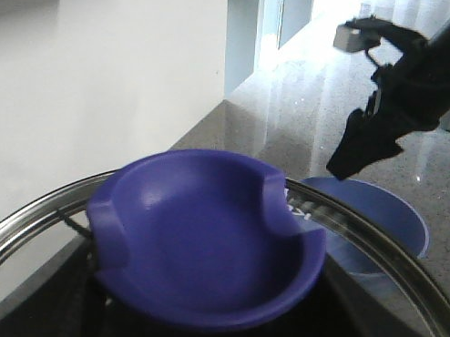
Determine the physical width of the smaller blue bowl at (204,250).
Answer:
I'd say 4.8 centimetres.
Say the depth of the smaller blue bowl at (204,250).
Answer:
About 10.9 centimetres from the camera.
